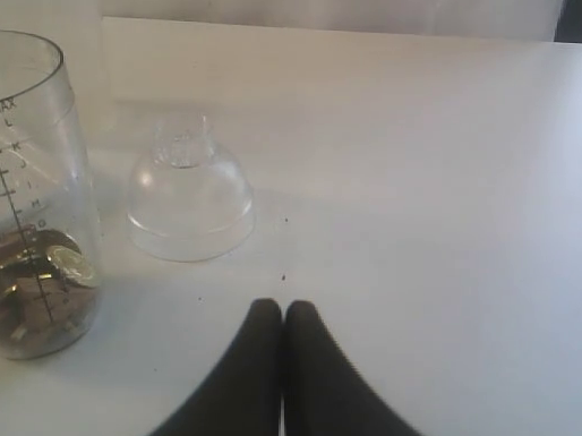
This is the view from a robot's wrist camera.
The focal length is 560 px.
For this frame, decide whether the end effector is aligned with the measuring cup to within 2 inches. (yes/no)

No

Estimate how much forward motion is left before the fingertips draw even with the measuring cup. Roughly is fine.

5 inches

